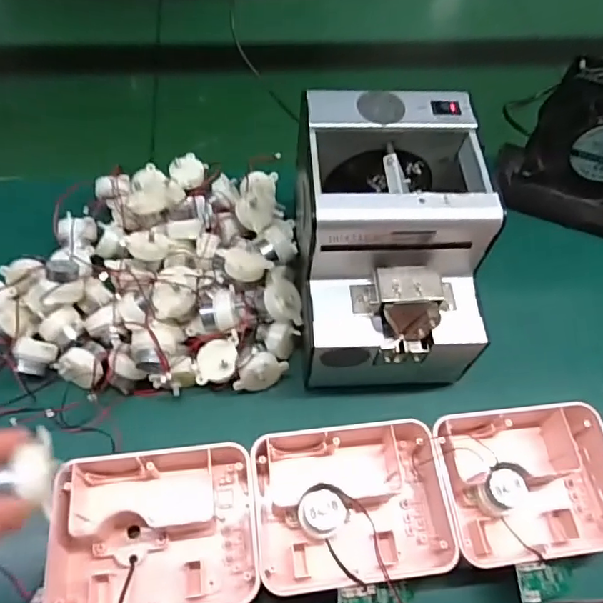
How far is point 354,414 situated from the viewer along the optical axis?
43.3 centimetres

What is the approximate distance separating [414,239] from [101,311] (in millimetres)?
247

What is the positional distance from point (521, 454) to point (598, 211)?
252 millimetres

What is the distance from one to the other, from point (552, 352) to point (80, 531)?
40.0cm

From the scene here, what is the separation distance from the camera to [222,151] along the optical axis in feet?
1.922

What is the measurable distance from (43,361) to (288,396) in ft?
0.630

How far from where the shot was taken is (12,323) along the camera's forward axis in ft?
1.353

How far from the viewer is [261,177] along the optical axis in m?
0.496

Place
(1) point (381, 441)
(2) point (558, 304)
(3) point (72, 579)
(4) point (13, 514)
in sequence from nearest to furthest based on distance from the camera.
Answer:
(4) point (13, 514) → (3) point (72, 579) → (1) point (381, 441) → (2) point (558, 304)

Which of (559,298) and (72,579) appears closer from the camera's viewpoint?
(72,579)

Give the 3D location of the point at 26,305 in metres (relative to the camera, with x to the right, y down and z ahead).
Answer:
(-0.218, 0.003, 0.425)

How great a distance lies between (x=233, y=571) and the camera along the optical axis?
1.180 ft

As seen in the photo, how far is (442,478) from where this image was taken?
362mm

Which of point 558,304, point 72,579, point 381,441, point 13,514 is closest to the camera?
point 13,514

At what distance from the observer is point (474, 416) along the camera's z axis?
0.395 metres

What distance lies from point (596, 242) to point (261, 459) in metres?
0.395

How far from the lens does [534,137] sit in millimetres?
517

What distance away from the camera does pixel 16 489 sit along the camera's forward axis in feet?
0.819

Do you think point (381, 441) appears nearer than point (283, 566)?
No

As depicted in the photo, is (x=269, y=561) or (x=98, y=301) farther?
(x=98, y=301)

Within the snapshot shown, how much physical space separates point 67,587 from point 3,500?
0.133 m

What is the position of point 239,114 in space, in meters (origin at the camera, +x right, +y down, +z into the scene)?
(-0.070, -0.213, 0.609)

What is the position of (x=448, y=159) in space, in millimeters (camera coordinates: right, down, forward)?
(112, -108, 409)
